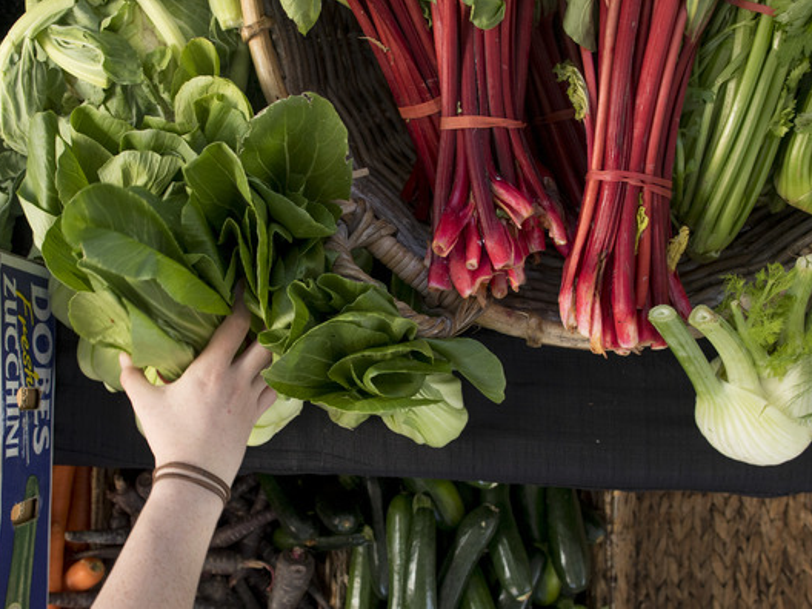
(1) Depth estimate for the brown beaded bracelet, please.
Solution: The brown beaded bracelet sits about 0.684 meters away.
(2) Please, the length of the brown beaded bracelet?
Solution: Looks like 0.058 meters.
